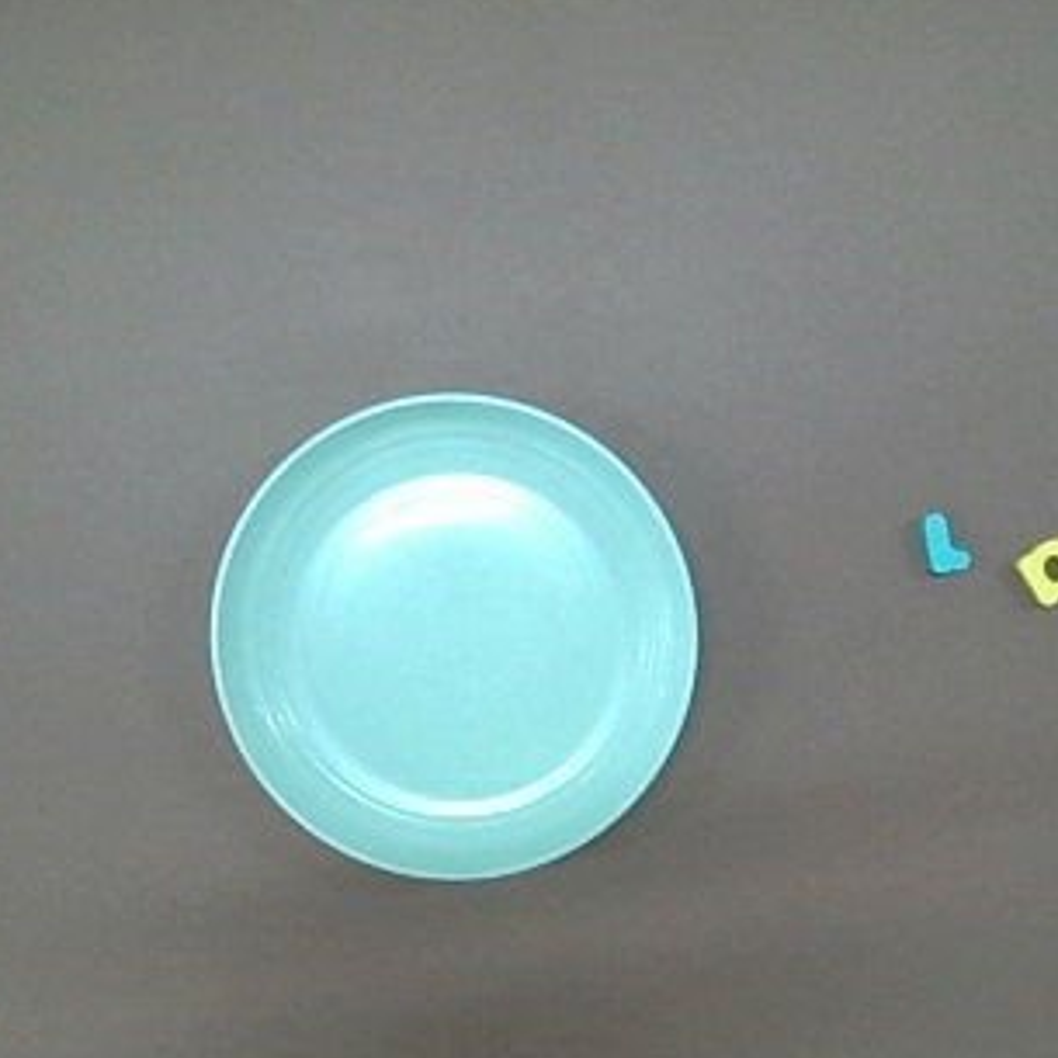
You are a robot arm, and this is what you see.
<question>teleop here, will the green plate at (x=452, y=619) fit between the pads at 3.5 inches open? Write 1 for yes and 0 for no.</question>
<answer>0</answer>
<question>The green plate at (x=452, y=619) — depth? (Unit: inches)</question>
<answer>22</answer>
